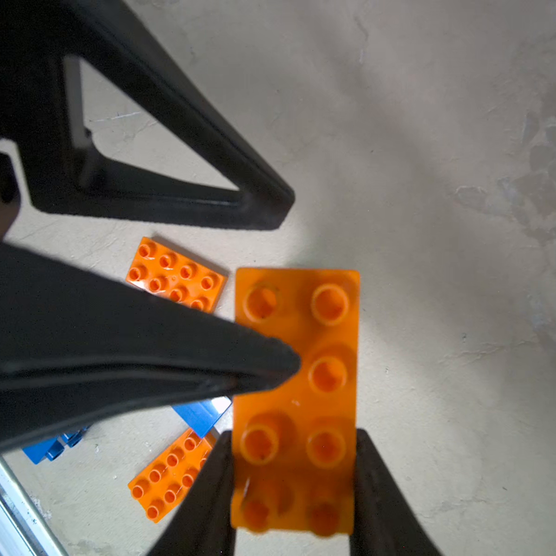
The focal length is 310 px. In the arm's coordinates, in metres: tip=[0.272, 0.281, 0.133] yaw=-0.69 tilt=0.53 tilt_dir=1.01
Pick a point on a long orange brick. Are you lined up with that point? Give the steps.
Long orange brick: at (297, 409)
Spot straight below the gripper: (293, 454)
Offset right in the image ≈ 0.002 m
Offset up in the image ≈ 0.016 m
Image right, in the arm's axes = (cos(yaw), sin(yaw)) = (cos(-0.69), sin(-0.69)) = (0.771, -0.637)
Image up, in the arm's axes = (-sin(yaw), cos(yaw)) = (0.637, 0.771)
Move = offset right * image right + offset up * image up = 0.002 * (0.771, -0.637) + 0.016 * (0.637, 0.771) = (0.012, 0.011) m
New position = tip + move = (0.272, 0.281) + (0.012, 0.011) = (0.284, 0.292) m
Distance to move = sqrt(0.012^2 + 0.011^2) = 0.016 m
Lined up (within 0.02 m)? 0.016 < 0.02, so yes
